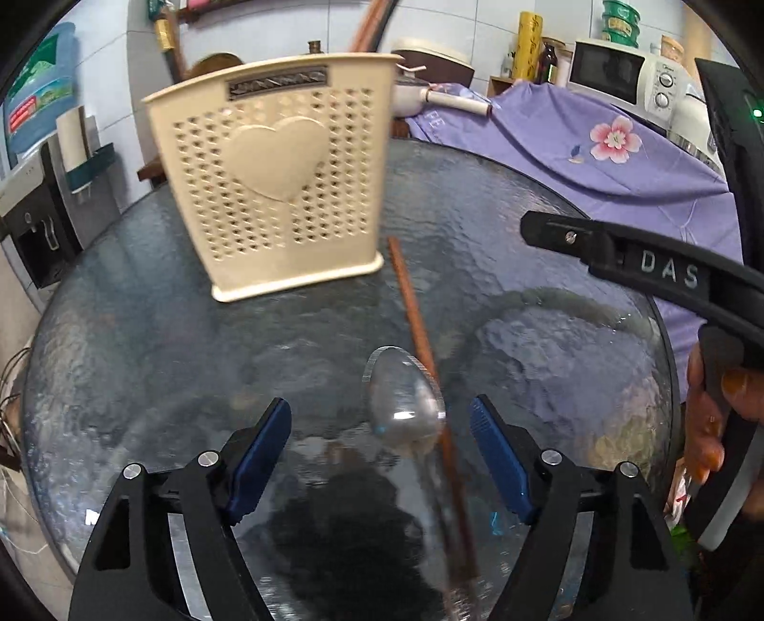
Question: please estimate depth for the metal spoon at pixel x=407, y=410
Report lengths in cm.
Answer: 12.4 cm

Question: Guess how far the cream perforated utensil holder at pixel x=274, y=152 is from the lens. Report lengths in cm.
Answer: 13.1 cm

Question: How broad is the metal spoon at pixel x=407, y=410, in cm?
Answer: 3.5 cm

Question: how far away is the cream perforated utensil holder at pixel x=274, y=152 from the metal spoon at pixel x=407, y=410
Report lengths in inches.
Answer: 5.8 in

